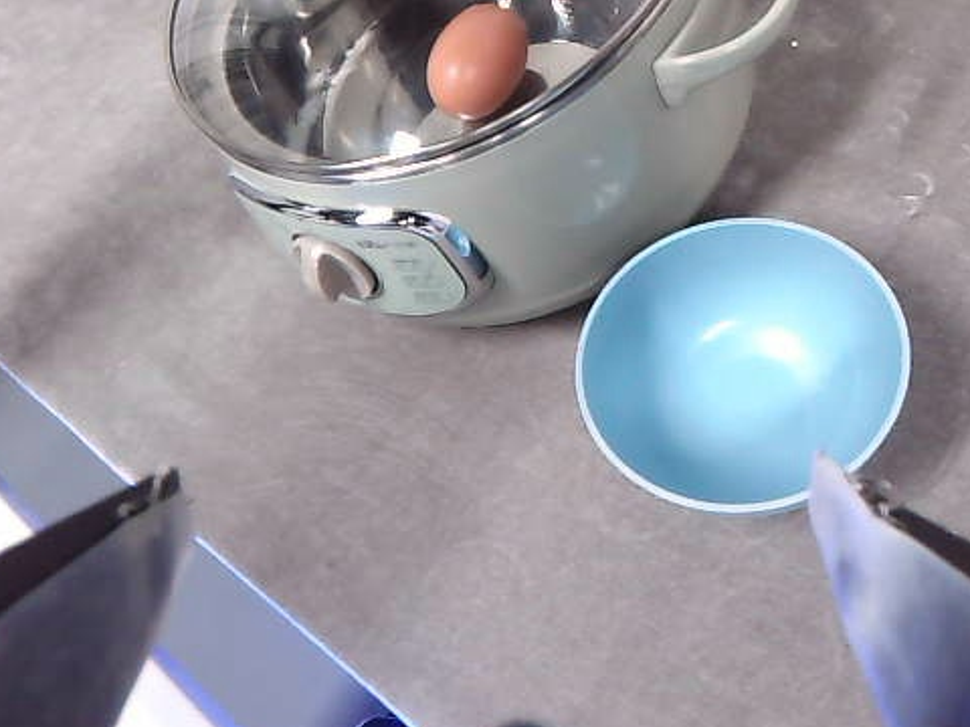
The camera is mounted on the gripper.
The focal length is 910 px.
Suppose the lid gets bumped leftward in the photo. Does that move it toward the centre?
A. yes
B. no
B
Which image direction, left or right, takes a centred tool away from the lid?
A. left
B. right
B
